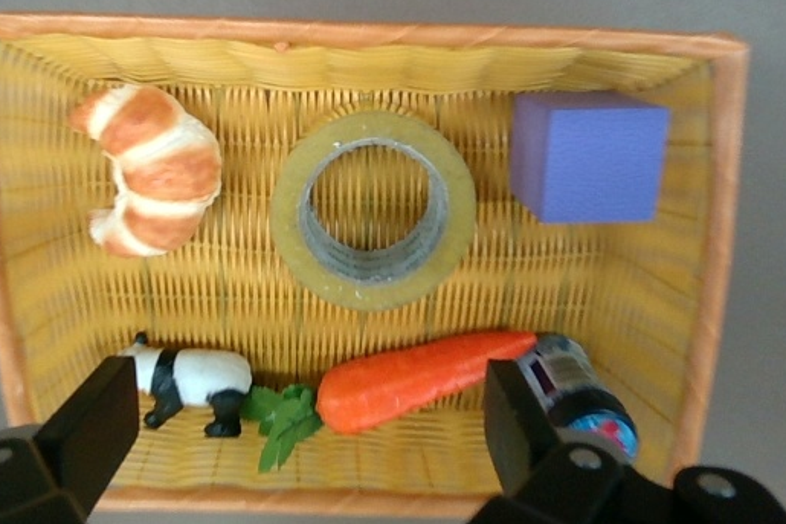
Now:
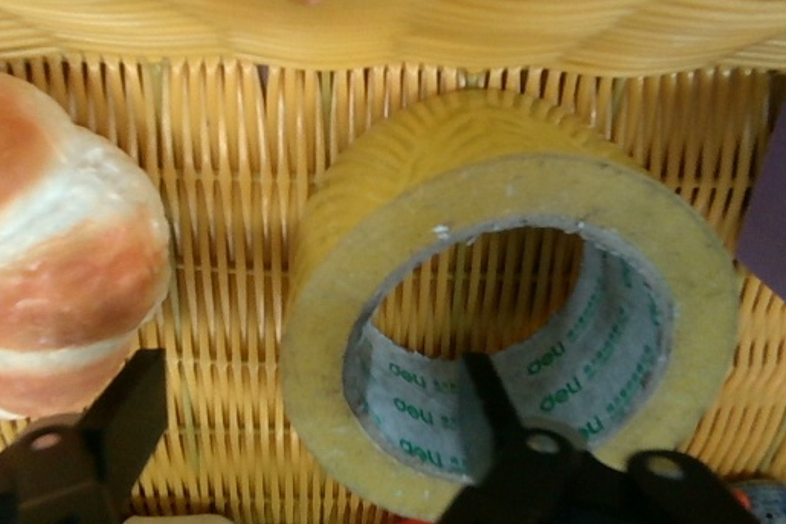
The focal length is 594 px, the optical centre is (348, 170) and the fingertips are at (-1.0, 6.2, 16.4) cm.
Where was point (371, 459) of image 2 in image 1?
[313, 267]
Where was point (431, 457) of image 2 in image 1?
[343, 271]
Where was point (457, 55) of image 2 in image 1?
[355, 82]
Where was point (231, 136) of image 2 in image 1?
[251, 123]
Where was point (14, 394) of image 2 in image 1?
[150, 229]
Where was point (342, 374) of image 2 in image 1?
[298, 217]
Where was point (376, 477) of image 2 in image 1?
[315, 277]
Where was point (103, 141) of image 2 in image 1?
[196, 118]
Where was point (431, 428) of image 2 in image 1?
[346, 266]
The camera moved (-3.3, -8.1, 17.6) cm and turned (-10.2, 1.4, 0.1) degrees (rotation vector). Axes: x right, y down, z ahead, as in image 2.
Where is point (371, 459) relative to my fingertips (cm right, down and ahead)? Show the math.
In image 1: (313, 267)
Lens distortion: small
Without the rotation = (313, 267) rotated by (10.2, -1.4, -0.1) degrees = (299, 161)
Disparity in y = 161 - 459 = -298 px
Pixels from centre = 161 - 170 = -9 px
Depth = (focal length * move down - pixels from centre * move ahead) / disparity = (594 * (-8.1) - (-9) * 17.6) / (-298) = (-4811.4 - (-158.4)) / (-298) = -4653 / (-298) = 15.6 cm
Right of the camera = (x - centre x) * depth / focal length = (371 - 348) * 15.6 / 594 = 0.6 cm
Down from the camera = (y - centre y) * depth / focal length = (459 - 170) * 15.6 / 594 = 7.6 cm
From the fingertips = (right, down, depth) - fingertips = (0.6, 7.6, 15.6) - (-1.0, 6.2, 16.4) = (1.6, 1.4, -0.8) cm
Between the fingers? maybe
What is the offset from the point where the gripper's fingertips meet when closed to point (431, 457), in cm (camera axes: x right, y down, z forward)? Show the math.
In image 1: (343, 271)
Lens distortion: small
Without the rotation = (343, 271) rotated by (10.2, -1.4, -0.1) degrees = (329, 164)
Disparity in y = 164 - 457 = -293 px
Pixels from centre = 164 - 170 = -6 px
Depth = (focal length * move down - pixels from centre * move ahead) / disparity = (594 * (-8.1) - (-6) * 17.6) / (-293) = (-4811.4 - (-105.6)) / (-293) = -4705.8 / (-293) = 16.1 cm
Right of the camera = (x - centre x) * depth / focal length = (431 - 348) * 16.1 / 594 = 2.2 cm
Down from the camera = (y - centre y) * depth / focal length = (457 - 170) * 16.1 / 594 = 7.8 cm
From the fingertips = (right, down, depth) - fingertips = (2.2, 7.8, 16.1) - (-1.0, 6.2, 16.4) = (3.2, 1.6, -0.3) cm
Between the fingers? maybe
